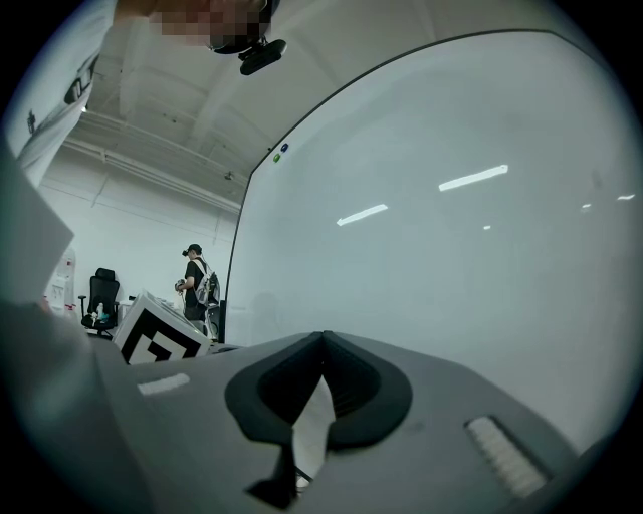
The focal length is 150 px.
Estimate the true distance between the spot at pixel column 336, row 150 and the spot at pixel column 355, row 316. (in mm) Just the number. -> 266
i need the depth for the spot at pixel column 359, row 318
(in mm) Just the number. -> 151
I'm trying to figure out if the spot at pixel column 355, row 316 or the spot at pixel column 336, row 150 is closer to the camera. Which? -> spot at pixel column 355, row 316
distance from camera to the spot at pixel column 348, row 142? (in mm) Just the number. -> 221
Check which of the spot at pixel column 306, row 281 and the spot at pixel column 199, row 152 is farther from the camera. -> spot at pixel column 199, row 152
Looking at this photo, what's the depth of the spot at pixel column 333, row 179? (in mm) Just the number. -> 225
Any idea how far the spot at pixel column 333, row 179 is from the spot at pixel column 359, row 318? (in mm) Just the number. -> 203
